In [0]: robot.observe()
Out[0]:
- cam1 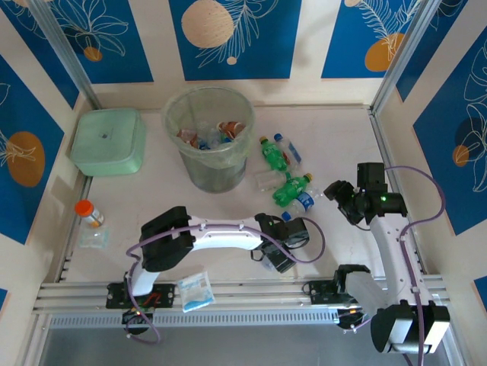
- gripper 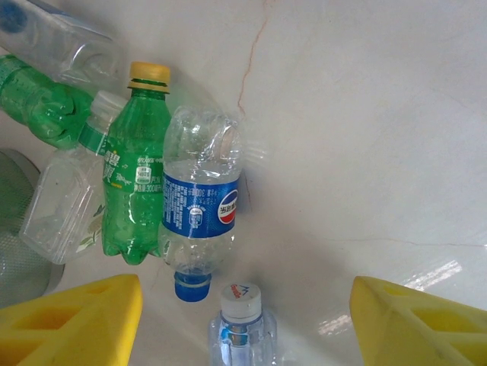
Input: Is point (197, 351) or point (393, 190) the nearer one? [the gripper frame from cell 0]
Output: Point (393, 190).
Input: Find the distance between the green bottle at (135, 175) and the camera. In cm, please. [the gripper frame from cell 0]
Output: Estimated at 22.3 cm.
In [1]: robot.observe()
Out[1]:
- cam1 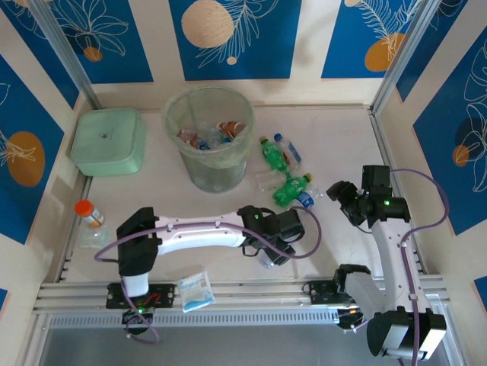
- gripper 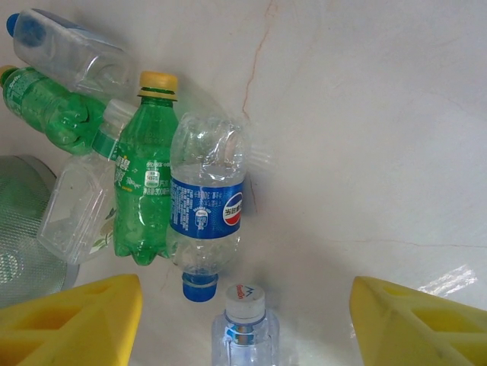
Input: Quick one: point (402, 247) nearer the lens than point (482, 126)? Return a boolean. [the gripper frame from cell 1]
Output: false
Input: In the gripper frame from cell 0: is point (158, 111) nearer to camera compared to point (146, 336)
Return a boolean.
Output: true
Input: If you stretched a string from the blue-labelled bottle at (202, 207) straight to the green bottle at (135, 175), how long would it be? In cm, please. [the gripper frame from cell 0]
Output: Somewhere around 5.9 cm.
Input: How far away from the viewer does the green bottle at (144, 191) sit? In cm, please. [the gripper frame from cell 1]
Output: The depth is 23.6 cm.
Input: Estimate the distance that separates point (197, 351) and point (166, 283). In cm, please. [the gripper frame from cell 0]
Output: I'd say 7.6 cm.
